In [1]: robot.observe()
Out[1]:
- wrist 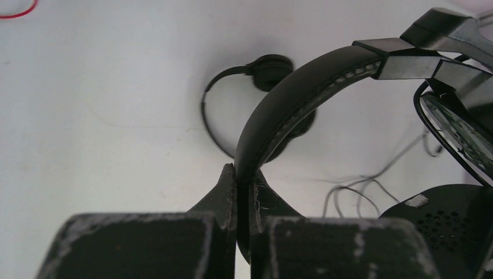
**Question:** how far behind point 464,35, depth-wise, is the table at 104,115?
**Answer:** 25 cm

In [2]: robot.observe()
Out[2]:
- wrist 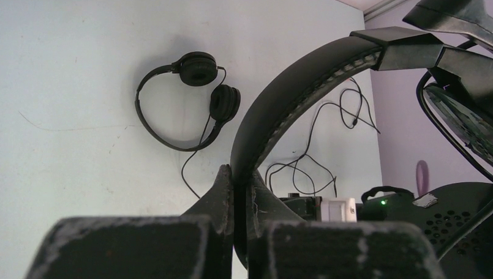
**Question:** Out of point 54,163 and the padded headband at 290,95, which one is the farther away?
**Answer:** Point 54,163

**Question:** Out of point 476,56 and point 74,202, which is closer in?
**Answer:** Point 476,56

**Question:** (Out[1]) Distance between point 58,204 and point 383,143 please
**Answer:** 60 cm

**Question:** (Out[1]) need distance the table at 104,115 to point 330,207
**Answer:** 43 cm

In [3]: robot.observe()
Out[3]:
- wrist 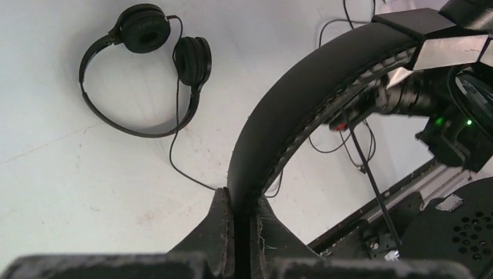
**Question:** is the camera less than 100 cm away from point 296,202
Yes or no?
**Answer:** Yes

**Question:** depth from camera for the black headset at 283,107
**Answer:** 10 cm

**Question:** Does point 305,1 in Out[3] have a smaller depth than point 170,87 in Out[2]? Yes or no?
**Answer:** No

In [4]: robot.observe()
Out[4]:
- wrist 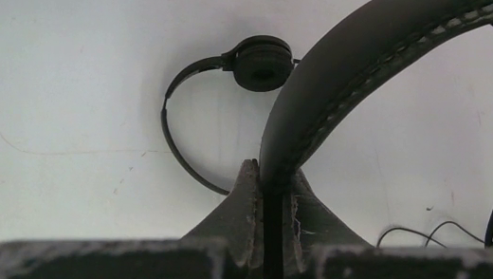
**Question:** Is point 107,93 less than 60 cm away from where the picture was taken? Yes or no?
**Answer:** Yes

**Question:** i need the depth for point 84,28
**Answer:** 44 cm

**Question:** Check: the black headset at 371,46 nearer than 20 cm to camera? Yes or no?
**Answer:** Yes

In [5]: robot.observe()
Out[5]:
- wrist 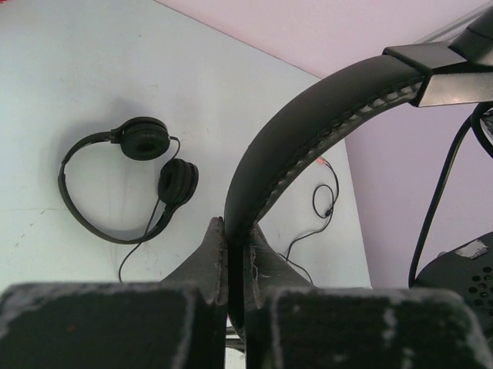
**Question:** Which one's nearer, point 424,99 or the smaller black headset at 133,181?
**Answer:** Point 424,99

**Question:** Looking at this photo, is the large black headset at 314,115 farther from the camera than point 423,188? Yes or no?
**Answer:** No

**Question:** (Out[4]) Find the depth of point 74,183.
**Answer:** 41 cm

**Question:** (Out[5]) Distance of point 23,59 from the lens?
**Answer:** 43 cm

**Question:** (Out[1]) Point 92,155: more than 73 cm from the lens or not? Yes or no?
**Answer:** No

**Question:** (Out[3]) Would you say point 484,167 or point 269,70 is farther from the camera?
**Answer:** Point 269,70

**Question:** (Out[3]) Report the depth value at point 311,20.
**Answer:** 66 cm

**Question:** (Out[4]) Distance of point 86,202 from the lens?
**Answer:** 41 cm

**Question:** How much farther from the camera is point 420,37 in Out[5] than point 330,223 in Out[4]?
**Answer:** 71 cm

